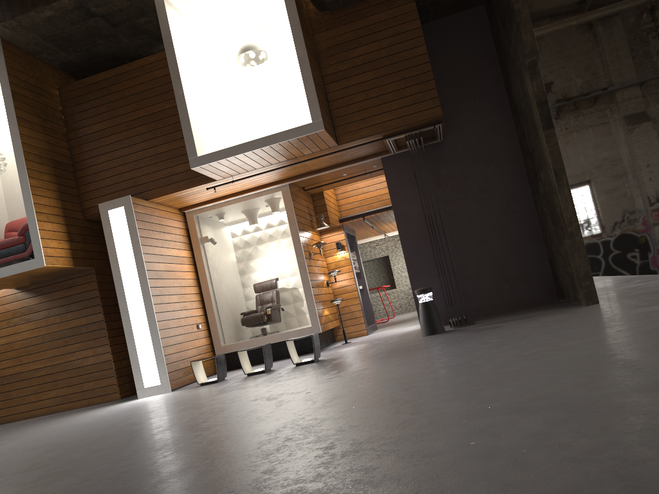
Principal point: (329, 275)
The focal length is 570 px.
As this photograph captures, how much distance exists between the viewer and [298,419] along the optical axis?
12.8 ft

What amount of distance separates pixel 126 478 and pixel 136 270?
5.90 metres

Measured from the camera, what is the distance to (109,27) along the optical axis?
8938 mm

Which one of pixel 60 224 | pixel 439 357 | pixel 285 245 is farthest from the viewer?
pixel 285 245

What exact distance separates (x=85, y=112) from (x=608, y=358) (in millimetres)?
8918

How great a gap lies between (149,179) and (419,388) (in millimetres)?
6712

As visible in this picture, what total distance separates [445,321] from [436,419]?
675 cm

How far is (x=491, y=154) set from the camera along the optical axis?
31.1ft

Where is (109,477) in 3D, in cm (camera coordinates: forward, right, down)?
(342, -132, 121)

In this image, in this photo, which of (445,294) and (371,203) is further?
(371,203)

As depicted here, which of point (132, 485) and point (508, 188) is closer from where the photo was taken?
point (132, 485)

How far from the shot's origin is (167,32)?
26.9 ft

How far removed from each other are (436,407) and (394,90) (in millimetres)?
6205

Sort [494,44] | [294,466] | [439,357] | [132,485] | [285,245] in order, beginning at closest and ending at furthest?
[294,466], [132,485], [439,357], [494,44], [285,245]

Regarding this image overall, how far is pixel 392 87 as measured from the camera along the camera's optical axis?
27.7 feet

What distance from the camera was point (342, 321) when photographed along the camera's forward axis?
10541mm

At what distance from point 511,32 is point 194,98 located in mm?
4620

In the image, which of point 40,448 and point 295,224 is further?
point 295,224

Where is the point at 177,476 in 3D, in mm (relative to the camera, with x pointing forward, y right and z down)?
(3036, -807, 1074)

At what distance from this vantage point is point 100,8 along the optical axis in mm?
8379

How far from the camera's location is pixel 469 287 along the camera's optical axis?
375 inches

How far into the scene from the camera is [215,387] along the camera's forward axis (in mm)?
7684

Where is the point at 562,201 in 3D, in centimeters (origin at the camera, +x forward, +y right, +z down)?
(735, 300, -95)
